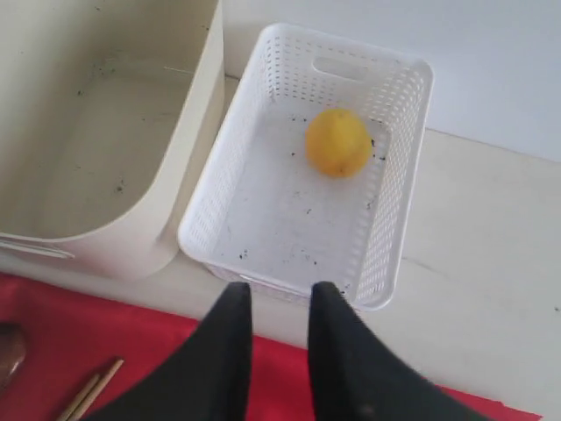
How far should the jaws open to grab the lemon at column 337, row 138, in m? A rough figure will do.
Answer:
0.05 m.
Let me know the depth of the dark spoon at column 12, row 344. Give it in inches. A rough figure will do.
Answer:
13 in.
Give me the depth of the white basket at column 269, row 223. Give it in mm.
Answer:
380 mm.
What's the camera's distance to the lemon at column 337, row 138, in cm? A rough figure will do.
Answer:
35 cm.
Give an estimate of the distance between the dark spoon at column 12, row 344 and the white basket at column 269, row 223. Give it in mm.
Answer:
216 mm.
